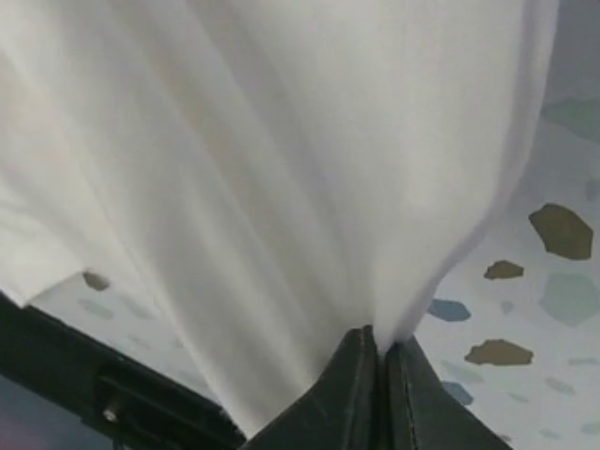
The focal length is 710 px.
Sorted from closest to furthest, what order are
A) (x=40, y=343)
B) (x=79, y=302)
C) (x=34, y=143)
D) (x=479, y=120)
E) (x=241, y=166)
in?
(x=479, y=120)
(x=241, y=166)
(x=34, y=143)
(x=79, y=302)
(x=40, y=343)

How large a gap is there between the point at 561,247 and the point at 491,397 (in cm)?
9.1

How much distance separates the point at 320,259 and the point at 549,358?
0.293 feet

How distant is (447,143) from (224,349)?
0.092 meters

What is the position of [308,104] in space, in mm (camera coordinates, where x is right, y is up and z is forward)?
(2, 30, 177)

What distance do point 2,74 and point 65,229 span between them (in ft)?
0.237

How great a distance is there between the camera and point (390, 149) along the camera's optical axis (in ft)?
0.574

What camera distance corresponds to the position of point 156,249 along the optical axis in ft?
0.673

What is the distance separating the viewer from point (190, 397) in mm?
374

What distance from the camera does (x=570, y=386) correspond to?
0.755 feet

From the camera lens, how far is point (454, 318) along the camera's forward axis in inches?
9.09

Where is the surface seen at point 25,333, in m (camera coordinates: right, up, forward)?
(-0.150, -0.060, 0.406)

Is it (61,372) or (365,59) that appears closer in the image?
(365,59)

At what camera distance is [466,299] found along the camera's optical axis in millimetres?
221

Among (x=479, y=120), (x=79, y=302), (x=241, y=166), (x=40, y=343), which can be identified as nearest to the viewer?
(x=479, y=120)

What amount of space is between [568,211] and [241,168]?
3.43 inches

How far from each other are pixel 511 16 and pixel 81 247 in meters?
0.212

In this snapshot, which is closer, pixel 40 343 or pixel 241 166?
pixel 241 166

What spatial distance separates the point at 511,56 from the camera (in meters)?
0.153

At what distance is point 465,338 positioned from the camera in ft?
0.778

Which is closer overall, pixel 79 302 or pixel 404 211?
pixel 404 211

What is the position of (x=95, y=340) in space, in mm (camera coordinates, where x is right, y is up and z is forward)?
(-106, -61, 381)

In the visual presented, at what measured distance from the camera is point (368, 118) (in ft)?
0.567
